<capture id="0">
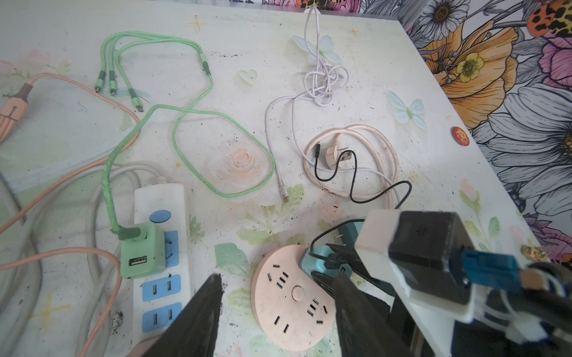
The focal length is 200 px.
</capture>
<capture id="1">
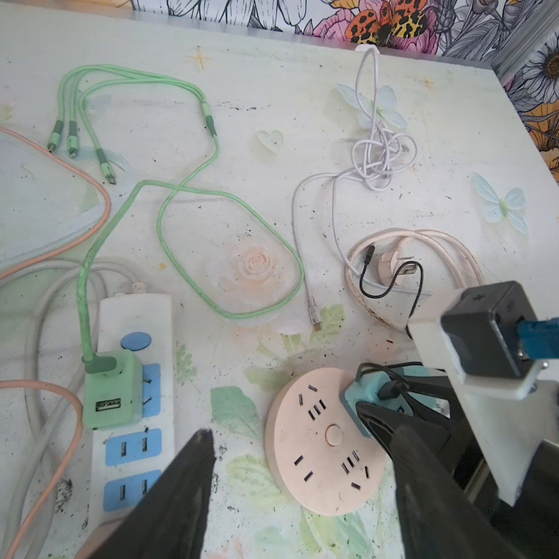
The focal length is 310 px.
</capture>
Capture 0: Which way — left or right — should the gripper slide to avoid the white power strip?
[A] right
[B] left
A
